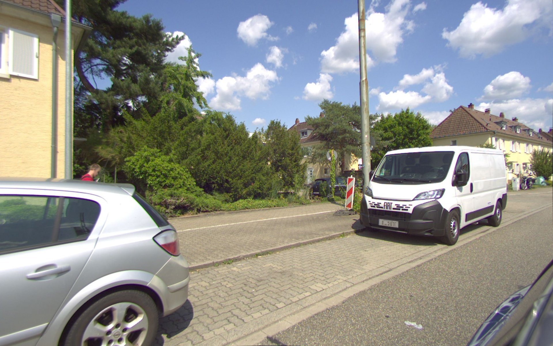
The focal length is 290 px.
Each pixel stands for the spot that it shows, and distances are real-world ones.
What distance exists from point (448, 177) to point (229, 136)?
9421 mm

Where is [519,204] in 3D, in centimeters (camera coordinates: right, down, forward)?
(1163, 159, 1348)

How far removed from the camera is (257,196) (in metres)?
13.8

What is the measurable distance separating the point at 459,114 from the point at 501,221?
35.4 meters

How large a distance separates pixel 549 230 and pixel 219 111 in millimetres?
14775

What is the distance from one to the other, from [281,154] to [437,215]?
9.91 m

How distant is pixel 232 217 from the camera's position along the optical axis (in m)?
9.32

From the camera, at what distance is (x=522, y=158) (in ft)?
126

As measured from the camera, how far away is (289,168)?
15.2m

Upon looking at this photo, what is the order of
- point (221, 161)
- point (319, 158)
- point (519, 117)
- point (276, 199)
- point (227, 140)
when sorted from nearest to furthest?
point (221, 161)
point (227, 140)
point (276, 199)
point (319, 158)
point (519, 117)

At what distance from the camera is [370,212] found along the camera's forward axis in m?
6.64

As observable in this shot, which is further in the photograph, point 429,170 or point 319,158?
point 319,158

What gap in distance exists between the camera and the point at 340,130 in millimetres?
32561

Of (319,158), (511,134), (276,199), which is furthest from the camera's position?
(511,134)

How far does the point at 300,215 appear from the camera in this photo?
9598 mm

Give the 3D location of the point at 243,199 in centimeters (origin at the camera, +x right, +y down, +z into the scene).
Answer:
(-127, 126, 1253)

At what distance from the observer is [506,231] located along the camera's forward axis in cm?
734

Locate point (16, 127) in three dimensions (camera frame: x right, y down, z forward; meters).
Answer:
(-7.56, -1.20, 8.44)

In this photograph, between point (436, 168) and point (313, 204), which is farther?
point (313, 204)

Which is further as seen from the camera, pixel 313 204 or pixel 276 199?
pixel 276 199

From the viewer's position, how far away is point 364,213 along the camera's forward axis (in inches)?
266

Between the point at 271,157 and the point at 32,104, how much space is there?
9.86m

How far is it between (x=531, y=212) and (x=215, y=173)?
12699 mm
